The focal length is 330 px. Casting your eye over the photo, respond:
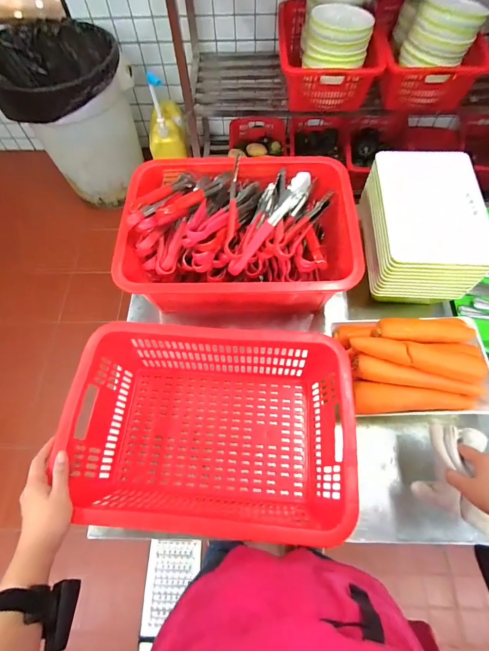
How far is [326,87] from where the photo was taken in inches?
51.13

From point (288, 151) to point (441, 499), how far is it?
172.1 cm

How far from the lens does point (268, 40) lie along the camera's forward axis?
5.114ft

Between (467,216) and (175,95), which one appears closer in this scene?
(467,216)

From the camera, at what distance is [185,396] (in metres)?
0.68

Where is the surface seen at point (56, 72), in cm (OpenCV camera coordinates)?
(-90.7, -122.1, 157.6)

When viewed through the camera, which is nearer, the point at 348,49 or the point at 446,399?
the point at 446,399

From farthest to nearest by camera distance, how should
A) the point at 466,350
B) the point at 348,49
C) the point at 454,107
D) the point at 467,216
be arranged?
the point at 454,107
the point at 348,49
the point at 467,216
the point at 466,350

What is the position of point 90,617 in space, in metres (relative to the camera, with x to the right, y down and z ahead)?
(-0.513, 0.971, 1.089)

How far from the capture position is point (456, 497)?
479 mm

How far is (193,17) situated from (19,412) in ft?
6.79

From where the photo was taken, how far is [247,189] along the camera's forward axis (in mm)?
697

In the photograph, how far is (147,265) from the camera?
0.67 metres

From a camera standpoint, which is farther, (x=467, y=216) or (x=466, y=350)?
(x=467, y=216)

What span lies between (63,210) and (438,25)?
1861 mm

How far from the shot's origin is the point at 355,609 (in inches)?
15.04

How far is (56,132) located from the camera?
4.791 feet

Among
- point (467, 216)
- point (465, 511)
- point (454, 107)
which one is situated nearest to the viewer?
point (465, 511)

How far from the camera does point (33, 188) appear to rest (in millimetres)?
1810

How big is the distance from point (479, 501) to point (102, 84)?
178.5 cm

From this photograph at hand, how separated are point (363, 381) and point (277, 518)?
289 millimetres

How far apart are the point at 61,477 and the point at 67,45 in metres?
1.95

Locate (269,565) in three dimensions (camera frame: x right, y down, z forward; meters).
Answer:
(0.037, 0.359, 0.490)
